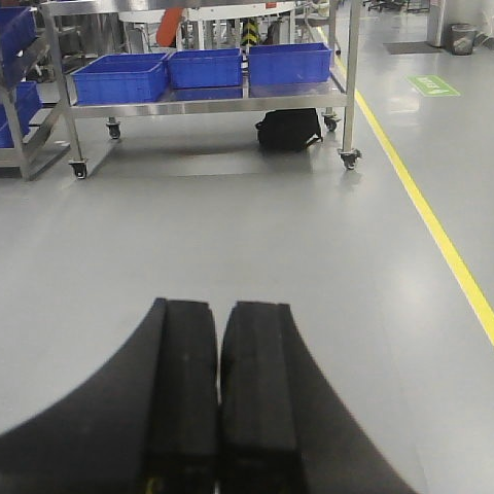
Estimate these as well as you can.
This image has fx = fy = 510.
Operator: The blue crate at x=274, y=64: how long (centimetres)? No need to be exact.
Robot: 42 cm end to end.
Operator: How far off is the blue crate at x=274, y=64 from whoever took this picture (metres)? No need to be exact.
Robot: The depth is 2.70 m.
